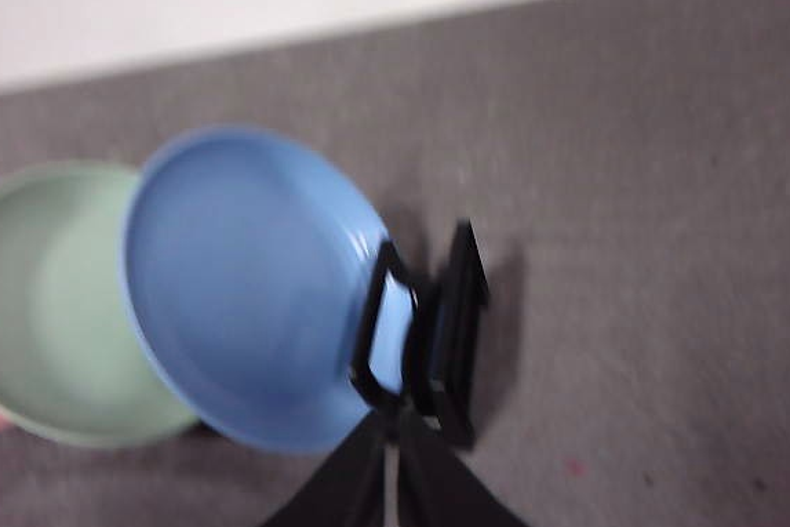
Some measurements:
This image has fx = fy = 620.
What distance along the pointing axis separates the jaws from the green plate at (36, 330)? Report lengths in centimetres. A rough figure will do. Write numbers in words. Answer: twenty-five centimetres
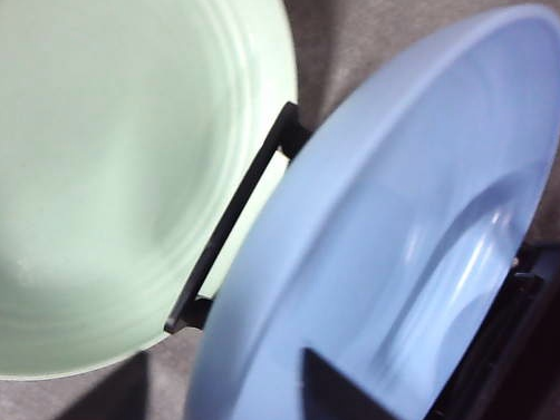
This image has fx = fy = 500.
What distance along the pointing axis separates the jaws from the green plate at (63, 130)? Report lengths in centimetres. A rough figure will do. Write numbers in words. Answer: ten centimetres
